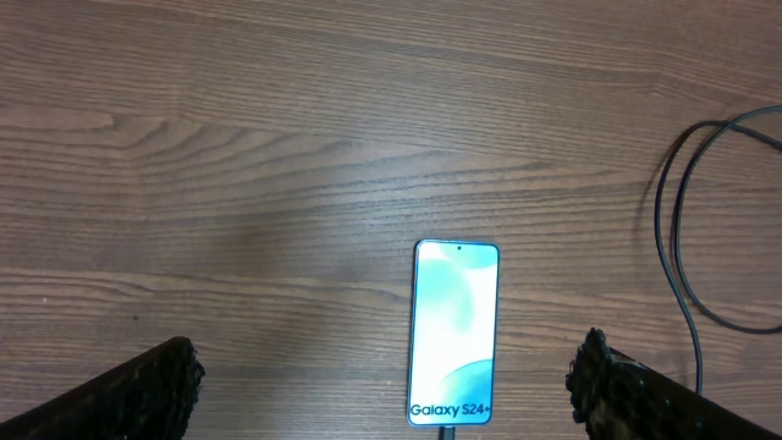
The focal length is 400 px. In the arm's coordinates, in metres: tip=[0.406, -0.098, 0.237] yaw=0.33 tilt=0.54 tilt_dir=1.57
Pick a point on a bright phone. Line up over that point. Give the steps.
Bright phone: pixel (457, 264)
Where the gripper would land: (335, 275)
Error right in the picture ~ 0.103 m
Error up in the picture ~ 0.009 m
Picture right, in the arm's axes = (cos(yaw), sin(yaw)) = (cos(0.33), sin(0.33)) = (0.946, 0.324)
Picture up, in the arm's axes = (-sin(yaw), cos(yaw)) = (-0.324, 0.946)
Move = error right * picture right + error up * picture up = 0.103 * (0.946, 0.324) + 0.009 * (-0.324, 0.946) = (0.095, 0.042) m
Target = tip + move = (0.406, -0.098) + (0.095, 0.042) = (0.501, -0.056) m
Distance to move = sqrt(0.095**2 + 0.042**2) = 0.104 m
Lined up before the move (within 0.02 m)? 0.104 >= 0.02, so no
